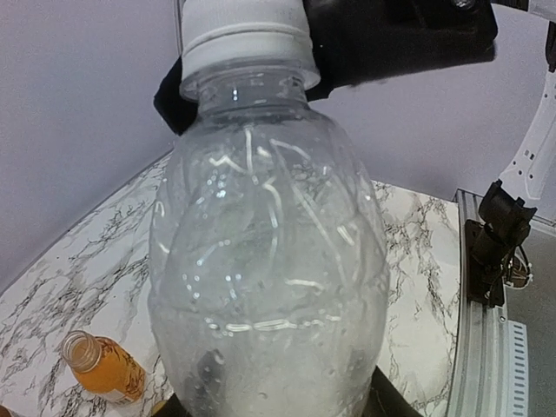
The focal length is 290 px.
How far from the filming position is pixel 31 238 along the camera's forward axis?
1.414 feet

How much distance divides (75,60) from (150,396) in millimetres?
588

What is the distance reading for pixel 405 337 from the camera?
1.112 ft

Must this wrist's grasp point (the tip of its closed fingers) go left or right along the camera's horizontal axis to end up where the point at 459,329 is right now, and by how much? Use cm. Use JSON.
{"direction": "right", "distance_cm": 24.7}

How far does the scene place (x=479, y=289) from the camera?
378mm

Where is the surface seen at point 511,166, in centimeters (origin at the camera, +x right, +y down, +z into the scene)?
(32.8, -6.9, 33.1)

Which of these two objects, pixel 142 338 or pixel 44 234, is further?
pixel 44 234

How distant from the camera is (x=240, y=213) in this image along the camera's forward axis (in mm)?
63

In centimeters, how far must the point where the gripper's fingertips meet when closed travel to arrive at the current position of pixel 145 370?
30.6

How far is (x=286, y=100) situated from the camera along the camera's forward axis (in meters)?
0.071

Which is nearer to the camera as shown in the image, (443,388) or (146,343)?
(443,388)

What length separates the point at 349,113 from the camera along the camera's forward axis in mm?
616

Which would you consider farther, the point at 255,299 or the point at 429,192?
the point at 429,192

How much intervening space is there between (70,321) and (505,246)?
2.218ft

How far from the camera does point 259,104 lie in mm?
69

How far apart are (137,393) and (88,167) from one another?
1.573ft

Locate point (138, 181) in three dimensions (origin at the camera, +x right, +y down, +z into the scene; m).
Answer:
(-0.336, -0.077, 0.623)

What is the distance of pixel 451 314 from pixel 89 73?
30.40 inches

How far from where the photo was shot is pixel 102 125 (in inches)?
21.12

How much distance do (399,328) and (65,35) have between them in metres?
0.746

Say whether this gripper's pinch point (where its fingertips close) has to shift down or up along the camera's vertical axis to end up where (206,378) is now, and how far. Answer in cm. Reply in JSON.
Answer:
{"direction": "up", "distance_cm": 1.7}

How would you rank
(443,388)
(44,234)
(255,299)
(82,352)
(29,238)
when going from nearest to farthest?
1. (255,299)
2. (82,352)
3. (443,388)
4. (29,238)
5. (44,234)

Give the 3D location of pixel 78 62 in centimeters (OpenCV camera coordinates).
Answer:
(-40.3, -29.9, 42.6)

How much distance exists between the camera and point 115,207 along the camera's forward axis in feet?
1.809

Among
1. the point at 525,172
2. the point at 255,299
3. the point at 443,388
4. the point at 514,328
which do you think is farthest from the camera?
the point at 514,328

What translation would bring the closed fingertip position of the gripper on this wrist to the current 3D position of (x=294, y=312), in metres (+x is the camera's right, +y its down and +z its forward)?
(0.001, -0.033, -0.035)

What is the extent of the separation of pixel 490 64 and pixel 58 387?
882 millimetres
